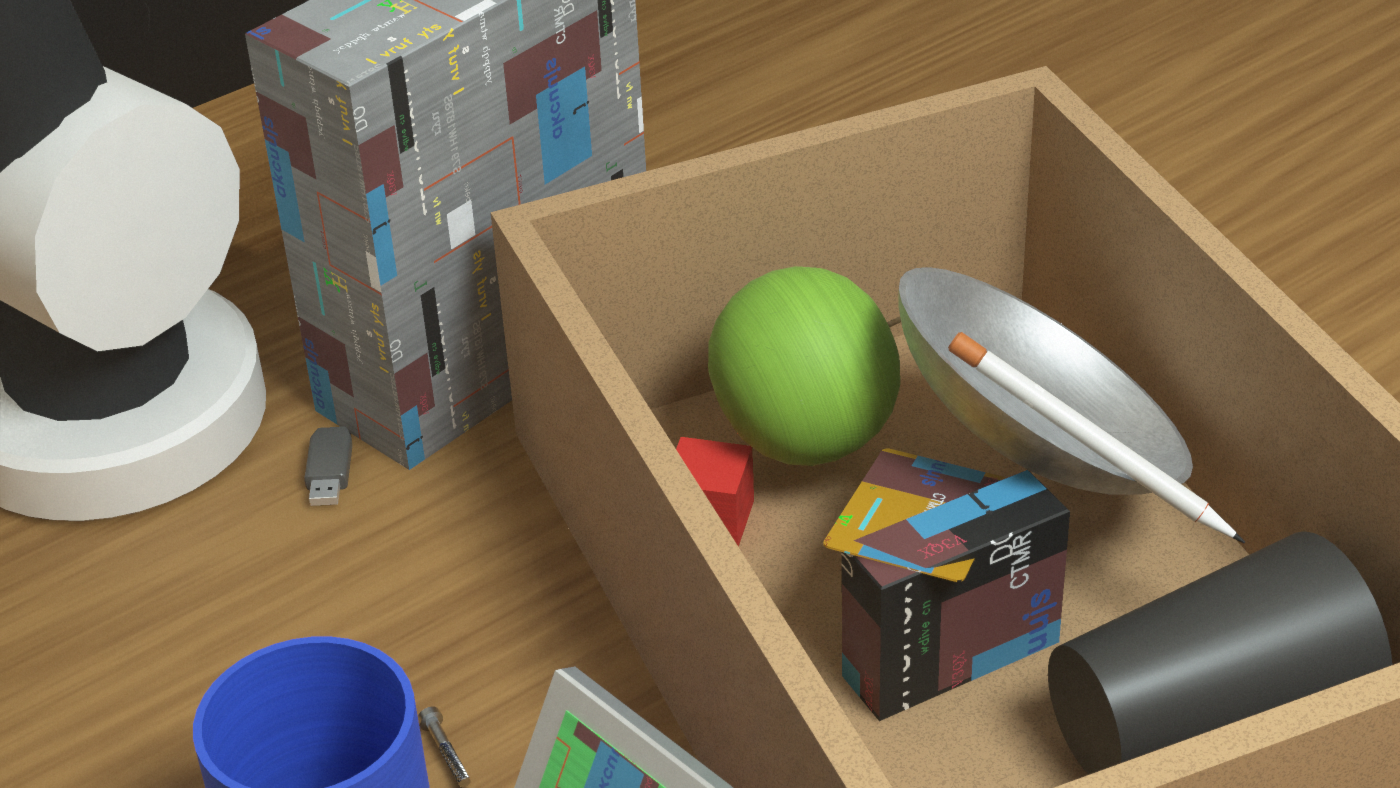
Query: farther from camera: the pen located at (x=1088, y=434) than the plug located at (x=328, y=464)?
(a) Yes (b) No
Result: (b)
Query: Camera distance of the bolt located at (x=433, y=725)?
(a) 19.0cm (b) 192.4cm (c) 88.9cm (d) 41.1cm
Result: (c)
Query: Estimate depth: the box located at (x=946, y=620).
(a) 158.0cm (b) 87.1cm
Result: (b)
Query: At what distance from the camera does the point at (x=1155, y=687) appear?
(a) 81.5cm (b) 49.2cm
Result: (a)
